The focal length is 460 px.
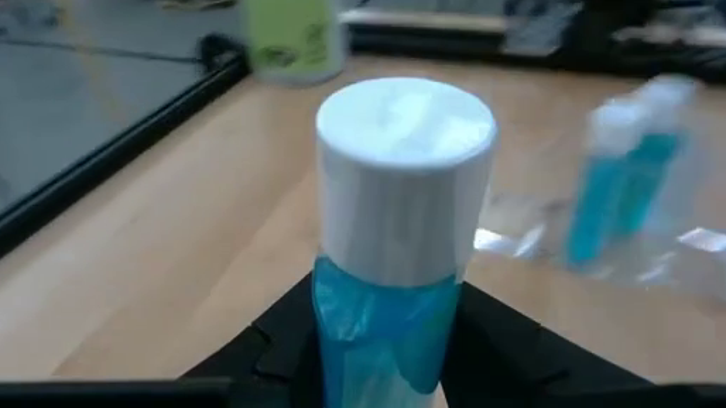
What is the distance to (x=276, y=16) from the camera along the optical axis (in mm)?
454

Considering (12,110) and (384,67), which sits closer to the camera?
(384,67)

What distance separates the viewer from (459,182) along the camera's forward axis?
53mm

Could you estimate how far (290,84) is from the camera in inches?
19.45

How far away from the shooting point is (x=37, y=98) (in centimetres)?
261.2

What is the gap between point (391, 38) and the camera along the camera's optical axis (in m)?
0.560

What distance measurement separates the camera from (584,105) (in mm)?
444

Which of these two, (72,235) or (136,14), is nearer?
(72,235)

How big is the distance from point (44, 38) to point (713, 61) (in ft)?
14.383

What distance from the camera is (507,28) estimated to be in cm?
56.1

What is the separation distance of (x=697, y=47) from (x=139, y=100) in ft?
8.593

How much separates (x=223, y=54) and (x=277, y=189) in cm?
27.0

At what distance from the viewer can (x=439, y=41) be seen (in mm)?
552

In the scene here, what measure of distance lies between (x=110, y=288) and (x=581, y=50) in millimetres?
485

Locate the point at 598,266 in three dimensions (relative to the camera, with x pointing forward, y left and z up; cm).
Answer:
(27.9, -13.9, -3.7)

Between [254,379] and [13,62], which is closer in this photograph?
[254,379]

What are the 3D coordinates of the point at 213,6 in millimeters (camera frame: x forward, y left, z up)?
(3950, 1317, 1744)
